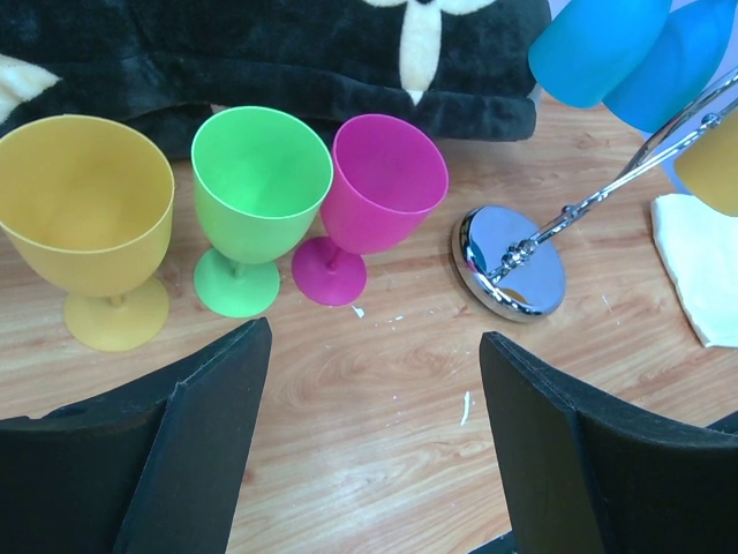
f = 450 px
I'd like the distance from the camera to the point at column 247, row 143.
~300 mm
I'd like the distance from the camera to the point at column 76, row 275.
~227 mm
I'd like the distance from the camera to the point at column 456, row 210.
~540 mm
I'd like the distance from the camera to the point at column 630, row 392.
~514 mm
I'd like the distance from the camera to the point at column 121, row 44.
~288 mm
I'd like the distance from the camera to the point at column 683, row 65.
~357 mm
